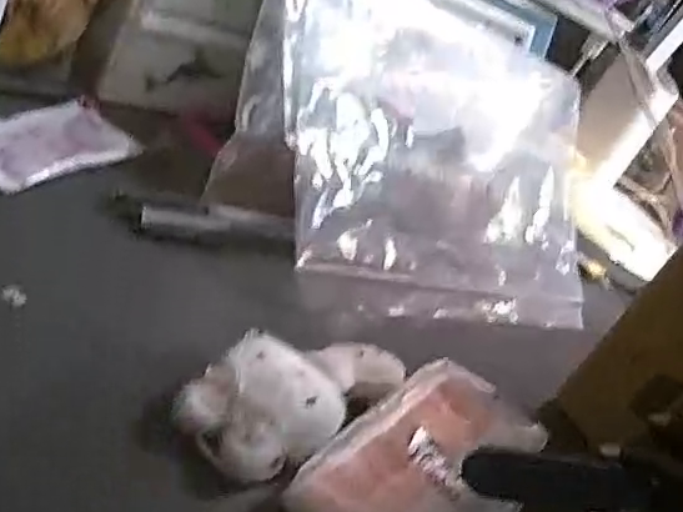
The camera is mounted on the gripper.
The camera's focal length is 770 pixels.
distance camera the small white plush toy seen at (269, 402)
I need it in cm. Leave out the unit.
24.0
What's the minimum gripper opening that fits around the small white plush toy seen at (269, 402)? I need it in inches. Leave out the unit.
1.7
